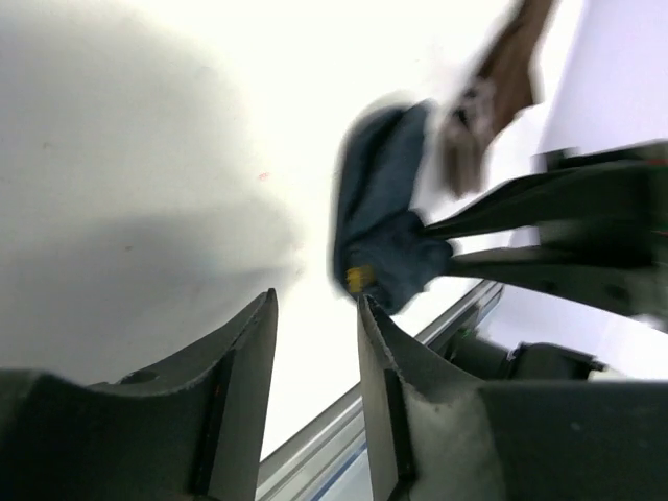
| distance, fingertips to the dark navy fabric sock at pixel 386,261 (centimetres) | 6.3 |
